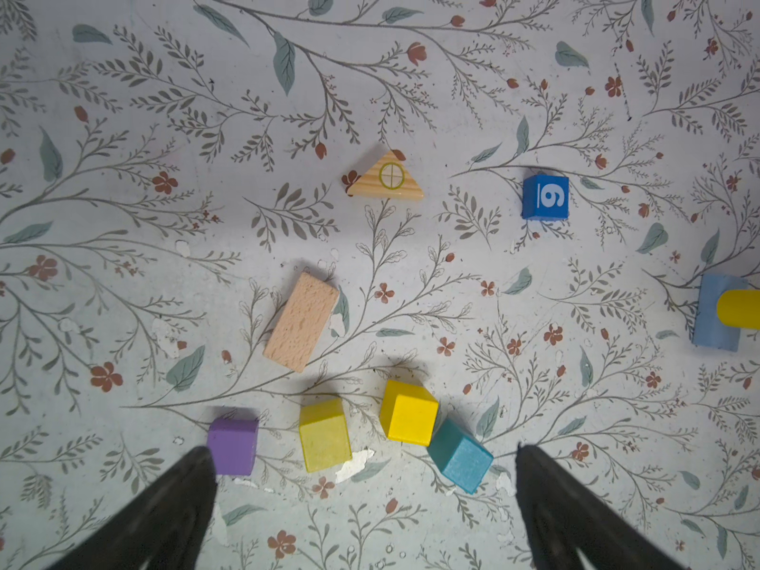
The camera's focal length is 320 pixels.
In a y-up frame laid over the photo, is the y component of the offset vector from the tan flat block located at (301, 320) toward the wooden triangle positive or negative?
Positive

If a horizontal line swept up the image from its bottom edge, which would it touch first, the wooden triangle or the tan flat block located at (301, 320)?
The tan flat block

